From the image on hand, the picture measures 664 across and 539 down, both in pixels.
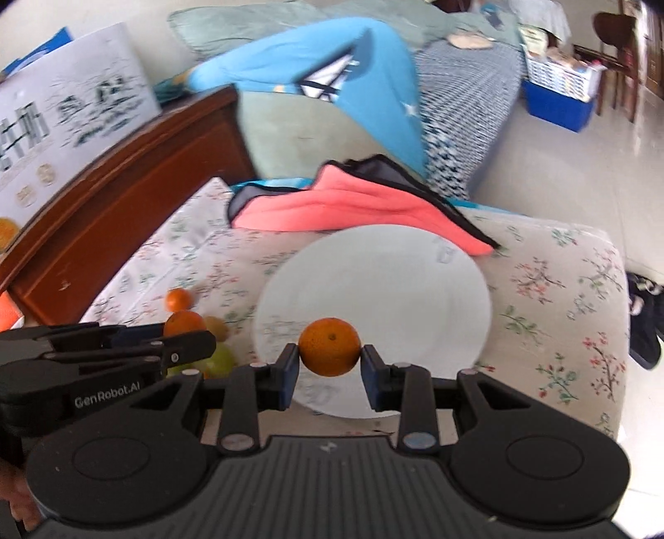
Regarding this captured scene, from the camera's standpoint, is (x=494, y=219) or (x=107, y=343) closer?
(x=107, y=343)

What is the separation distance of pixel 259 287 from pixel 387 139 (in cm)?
23.8

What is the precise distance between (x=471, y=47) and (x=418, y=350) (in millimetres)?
1443

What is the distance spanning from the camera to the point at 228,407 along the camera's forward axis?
69 mm

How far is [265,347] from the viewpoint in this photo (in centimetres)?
24.8

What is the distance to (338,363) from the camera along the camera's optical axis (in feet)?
0.44

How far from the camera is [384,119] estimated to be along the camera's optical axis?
337 millimetres

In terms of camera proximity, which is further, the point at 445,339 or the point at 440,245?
the point at 440,245

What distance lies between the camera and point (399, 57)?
0.926 feet

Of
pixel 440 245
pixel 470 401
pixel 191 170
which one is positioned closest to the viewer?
pixel 470 401

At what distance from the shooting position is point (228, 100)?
1.402 feet

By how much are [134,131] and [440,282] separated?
18.88 inches

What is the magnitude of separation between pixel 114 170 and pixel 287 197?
24.0 centimetres

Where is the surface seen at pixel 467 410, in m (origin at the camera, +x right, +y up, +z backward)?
(0.037, -0.035, -0.070)

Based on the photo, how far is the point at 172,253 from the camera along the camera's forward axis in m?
0.40

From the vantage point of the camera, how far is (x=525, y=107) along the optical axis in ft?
4.08

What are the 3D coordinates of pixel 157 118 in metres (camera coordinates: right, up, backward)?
(-0.278, 0.263, -0.399)

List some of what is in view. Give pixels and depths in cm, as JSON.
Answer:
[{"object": "wooden cabinet", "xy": [125, 199], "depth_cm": 35.6}, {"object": "plate", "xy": [382, 282], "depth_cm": 28.1}]
